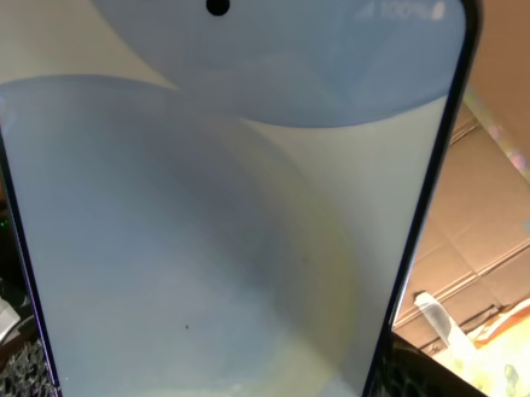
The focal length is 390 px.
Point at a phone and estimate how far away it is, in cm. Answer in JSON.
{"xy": [221, 121], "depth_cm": 6.8}
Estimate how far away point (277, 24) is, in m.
0.061
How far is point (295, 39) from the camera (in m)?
0.062
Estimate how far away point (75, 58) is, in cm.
6.4
